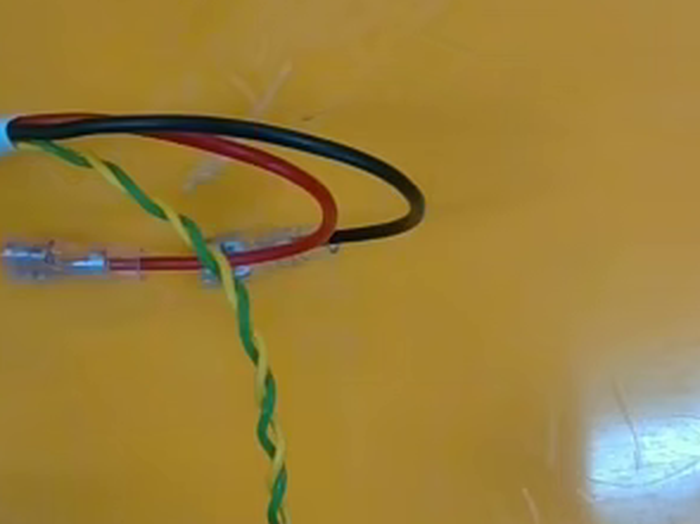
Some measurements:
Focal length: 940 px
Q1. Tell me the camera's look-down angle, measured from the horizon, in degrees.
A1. 67 deg.

